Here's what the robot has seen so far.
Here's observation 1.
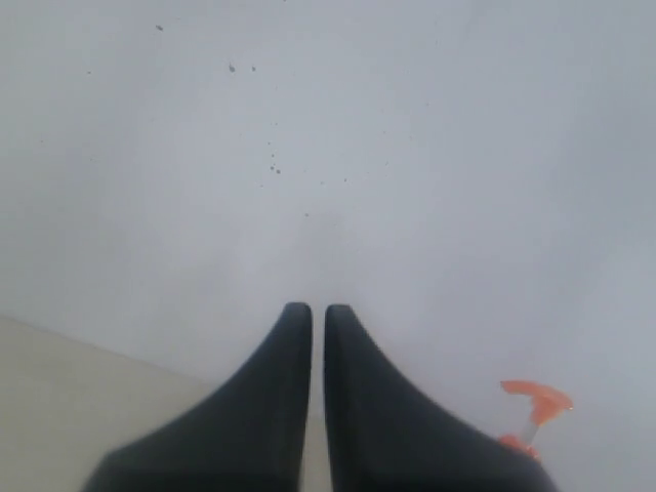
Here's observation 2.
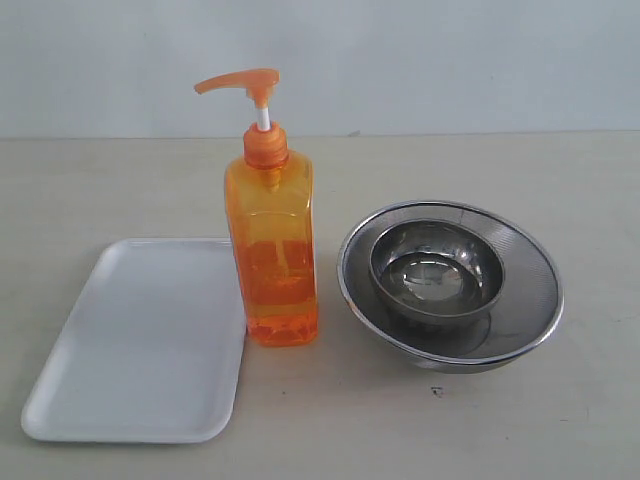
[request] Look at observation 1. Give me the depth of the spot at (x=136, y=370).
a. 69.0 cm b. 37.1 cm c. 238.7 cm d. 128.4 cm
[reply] a
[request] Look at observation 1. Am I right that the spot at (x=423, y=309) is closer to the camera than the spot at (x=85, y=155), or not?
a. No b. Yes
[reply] a
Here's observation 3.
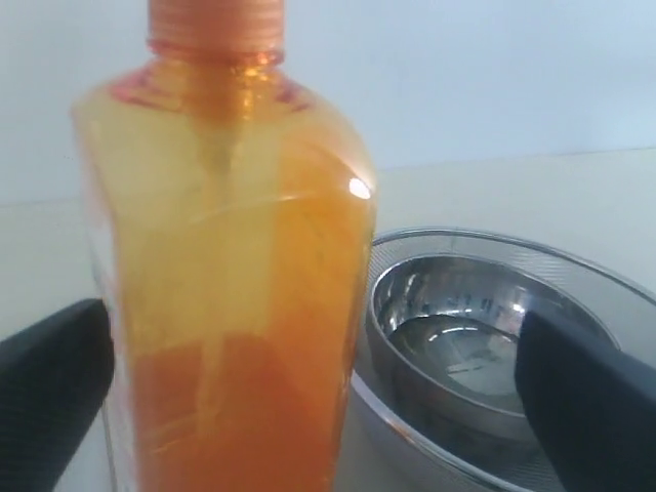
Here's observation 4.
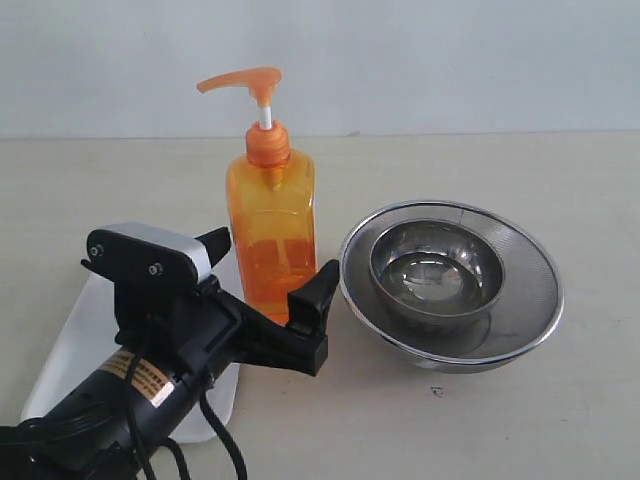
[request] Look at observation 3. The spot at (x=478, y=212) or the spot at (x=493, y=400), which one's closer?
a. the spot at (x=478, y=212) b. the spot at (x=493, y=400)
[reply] b
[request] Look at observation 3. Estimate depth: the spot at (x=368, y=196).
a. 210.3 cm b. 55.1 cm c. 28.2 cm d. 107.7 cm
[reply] b
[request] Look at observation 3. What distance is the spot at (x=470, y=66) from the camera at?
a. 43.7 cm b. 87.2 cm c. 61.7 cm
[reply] c
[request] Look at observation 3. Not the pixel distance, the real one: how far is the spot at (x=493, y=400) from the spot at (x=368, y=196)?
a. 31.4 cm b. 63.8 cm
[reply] a
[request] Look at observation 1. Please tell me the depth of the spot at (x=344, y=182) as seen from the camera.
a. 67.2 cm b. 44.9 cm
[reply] a
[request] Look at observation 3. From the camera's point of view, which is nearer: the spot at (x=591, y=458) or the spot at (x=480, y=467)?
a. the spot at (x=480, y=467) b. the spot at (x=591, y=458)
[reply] b
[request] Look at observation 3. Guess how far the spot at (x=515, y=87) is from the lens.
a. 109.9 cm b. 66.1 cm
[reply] b
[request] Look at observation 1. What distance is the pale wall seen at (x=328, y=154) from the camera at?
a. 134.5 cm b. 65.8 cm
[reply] b
